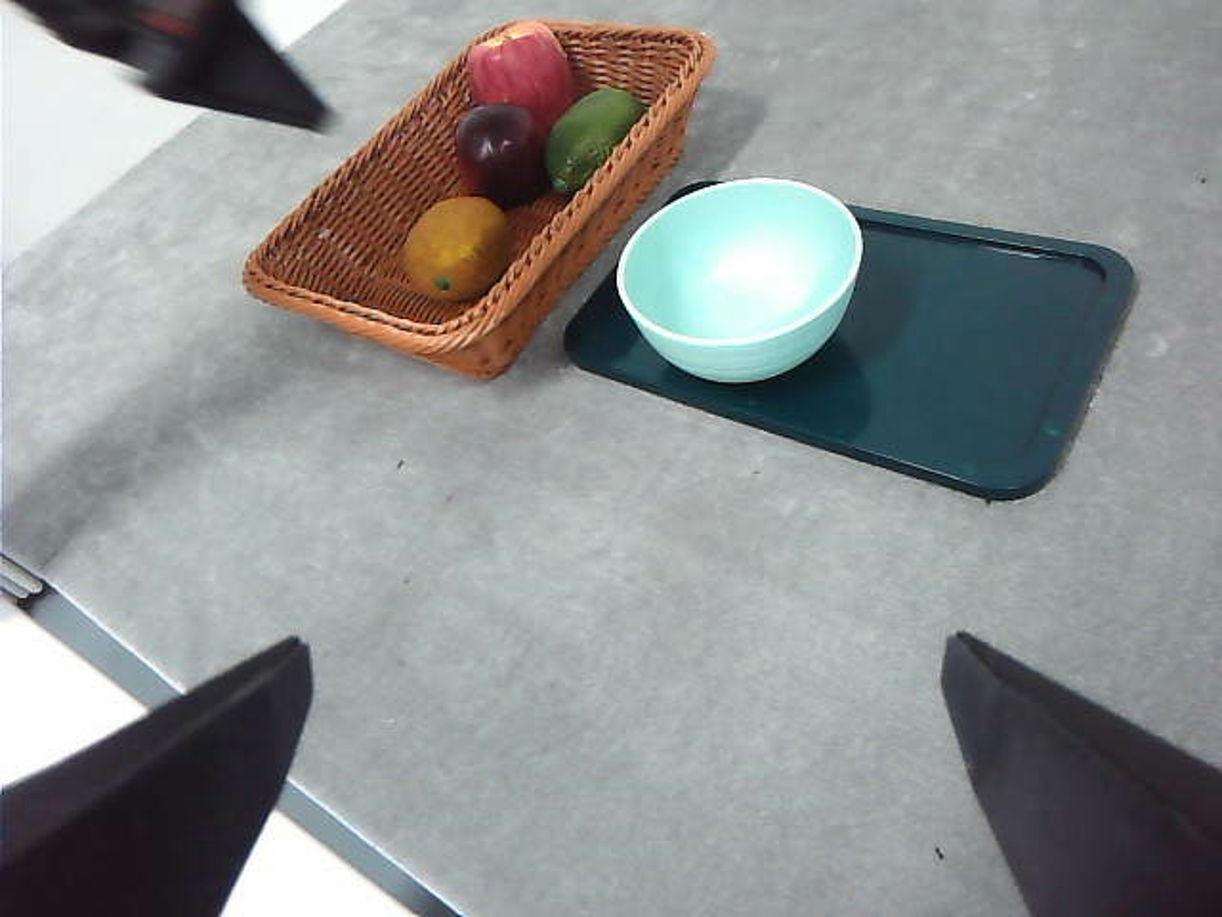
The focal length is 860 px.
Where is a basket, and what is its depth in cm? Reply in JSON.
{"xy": [365, 230], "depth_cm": 56.3}
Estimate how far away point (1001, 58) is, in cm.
56.3
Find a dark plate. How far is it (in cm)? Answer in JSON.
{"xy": [993, 365], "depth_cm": 41.4}
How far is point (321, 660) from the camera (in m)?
0.407
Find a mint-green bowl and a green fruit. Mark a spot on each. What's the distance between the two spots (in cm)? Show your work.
Mint-green bowl: pixel (743, 274), depth ≈ 47.2 cm
Green fruit: pixel (589, 130), depth ≈ 52.3 cm
Gap in the image plane ≈ 13.0 cm
Depth gap = 52.3 − 47.2 = 5.1 cm
Total distance = √(gap in the image plane² + depth gap²) = √(13.0² + 5.1²) = 14.0 cm
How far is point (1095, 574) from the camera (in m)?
0.346
